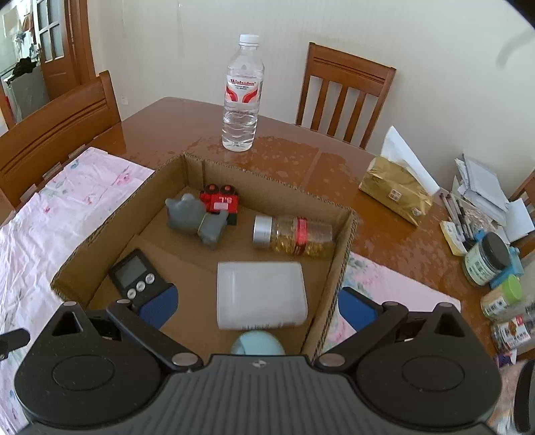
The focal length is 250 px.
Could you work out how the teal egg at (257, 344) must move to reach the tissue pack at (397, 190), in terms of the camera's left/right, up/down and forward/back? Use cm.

right 23.3 cm / up 17.0 cm / forward 15.6 cm

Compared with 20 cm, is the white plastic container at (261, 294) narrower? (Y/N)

Y

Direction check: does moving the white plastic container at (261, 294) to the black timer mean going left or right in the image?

left

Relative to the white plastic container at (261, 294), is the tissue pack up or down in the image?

up

